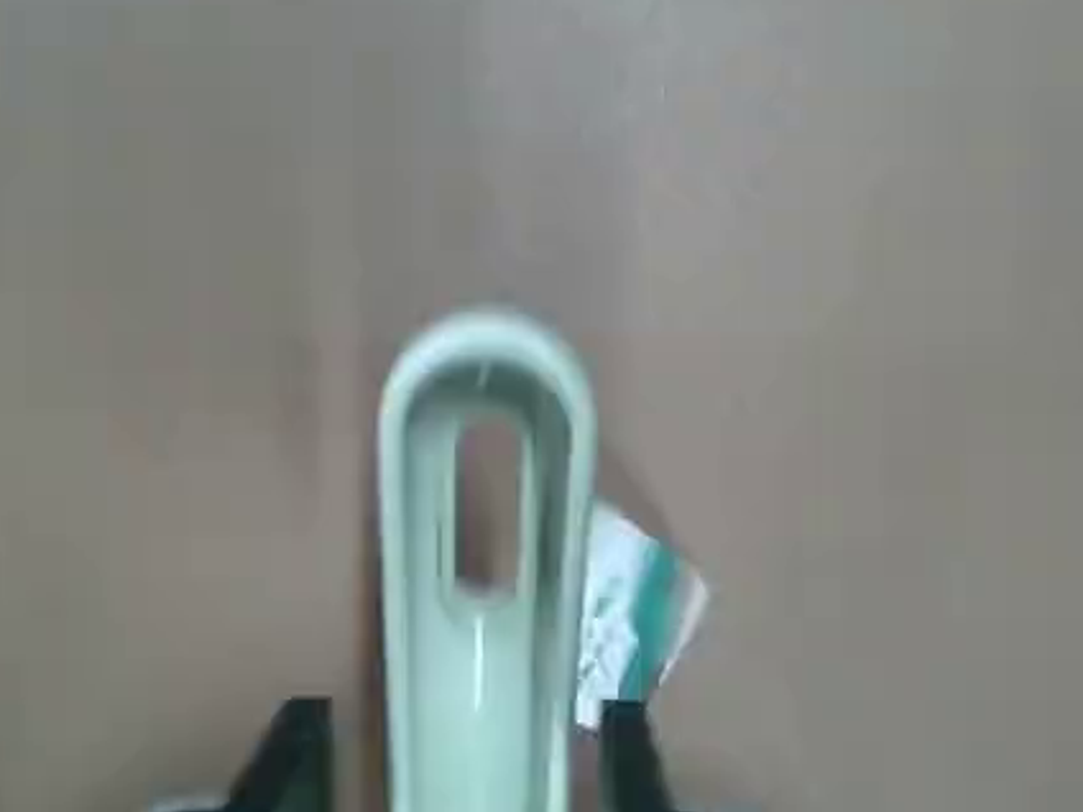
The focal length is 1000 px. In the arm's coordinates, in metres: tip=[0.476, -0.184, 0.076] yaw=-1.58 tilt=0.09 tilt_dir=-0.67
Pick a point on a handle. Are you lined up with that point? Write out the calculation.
Handle: at (478, 662)
Where the gripper would land: (467, 748)
Gap right in the picture ≈ 0.002 m
Gap up in the picture ≈ 0.013 m
Picture right, in the arm's axes = (cos(yaw), sin(yaw)) = (cos(-1.58), sin(-1.58)) = (-0.009, -1.000)
Picture up, in the arm's axes = (-sin(yaw), cos(yaw)) = (1.000, -0.009)
Move = gap right × picture right + gap up × picture up = 0.002 × (-0.009, -1.000) + 0.013 × (1.000, -0.009) = (0.013, -0.002) m
New position = tip + move = (0.476, -0.184) + (0.013, -0.002) = (0.489, -0.186) m
Length of the move = √(0.013² + (-0.002)²) = 0.013 m
Lined up (within 0.02 m)? 0.013 < 0.02, so yes
